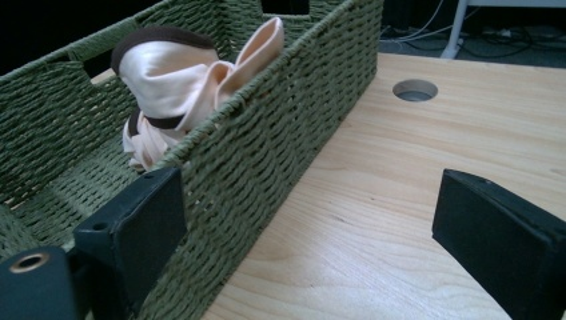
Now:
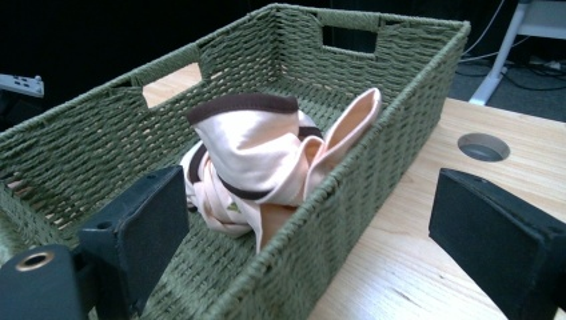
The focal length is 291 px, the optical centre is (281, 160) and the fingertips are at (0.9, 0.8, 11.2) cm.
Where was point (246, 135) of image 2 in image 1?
[155, 63]
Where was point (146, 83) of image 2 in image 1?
[85, 58]
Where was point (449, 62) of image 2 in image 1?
[368, 7]
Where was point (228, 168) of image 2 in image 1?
[144, 98]
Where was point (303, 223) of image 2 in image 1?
[210, 132]
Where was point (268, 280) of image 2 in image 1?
[176, 180]
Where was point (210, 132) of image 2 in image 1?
[126, 70]
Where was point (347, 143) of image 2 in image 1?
[251, 64]
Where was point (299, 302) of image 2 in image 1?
[231, 223]
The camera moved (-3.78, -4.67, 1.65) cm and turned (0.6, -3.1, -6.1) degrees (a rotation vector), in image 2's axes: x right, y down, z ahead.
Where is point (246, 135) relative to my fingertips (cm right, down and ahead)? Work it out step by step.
In image 1: (155, 63)
Lens distortion: small
Without the rotation = (155, 63) rotated by (-0.6, 3.1, 6.1) degrees = (184, 57)
Parallax in y = 57 - 135 = -78 px
Pixels from centre = 57 - 160 = -103 px
Depth = (focal length * move down - pixels from centre * move ahead) / parallax = (291 * (-4.67) - (-103) * 1.65) / (-78) = (-1358.97 - (-169.95)) / (-78) = -1189.02 / (-78) = 15.2 cm
Right of the camera = (x - centre x) * depth / focal length = (246 - 281) * 15.2 / 291 = -1.8 cm
Down from the camera = (y - centre y) * depth / focal length = (135 - 160) * 15.2 / 291 = -1.3 cm
Offset = (right, down, depth) - fingertips = (-1.8, -1.3, 15.2) - (0.9, 0.8, 11.2) = (-2.7, -2.1, 4.0) cm
Between the fingers? no
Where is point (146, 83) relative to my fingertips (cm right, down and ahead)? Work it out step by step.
In image 1: (85, 58)
Lens distortion: small
Without the rotation = (85, 58) rotated by (-0.6, 3.1, 6.1) degrees = (119, 46)
Parallax in y = 46 - 83 = -37 px
Pixels from centre = 46 - 160 = -114 px
Depth = (focal length * move down - pixels from centre * move ahead) / parallax = (291 * (-4.67) - (-114) * 1.65) / (-37) = (-1358.97 - (-188.1)) / (-37) = -1170.87 / (-37) = 31.6 cm
Right of the camera ~ -14.8 cm
Down from the camera ~ -8.5 cm
Offset = (right, down, depth) - fingertips = (-14.8, -8.5, 31.6) - (0.9, 0.8, 11.2) = (-15.7, -9.3, 20.4) cm
Between the fingers? no
